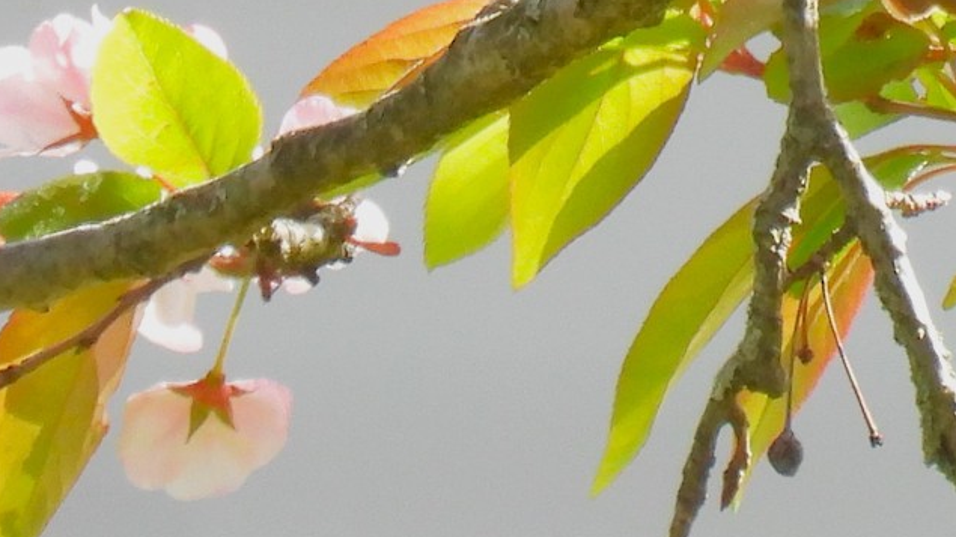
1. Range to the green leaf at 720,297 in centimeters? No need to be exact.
It's 53 centimeters away.
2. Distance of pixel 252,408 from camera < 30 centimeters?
no
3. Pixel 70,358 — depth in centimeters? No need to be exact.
56 centimeters, roughly.
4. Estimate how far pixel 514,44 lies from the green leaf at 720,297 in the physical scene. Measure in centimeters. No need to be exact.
About 5 centimeters.
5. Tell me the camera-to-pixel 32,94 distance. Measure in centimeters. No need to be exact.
Depth: 58 centimeters.
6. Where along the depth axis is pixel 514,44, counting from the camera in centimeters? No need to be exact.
About 54 centimeters.
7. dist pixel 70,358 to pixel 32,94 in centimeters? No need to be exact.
About 5 centimeters, straight-line.
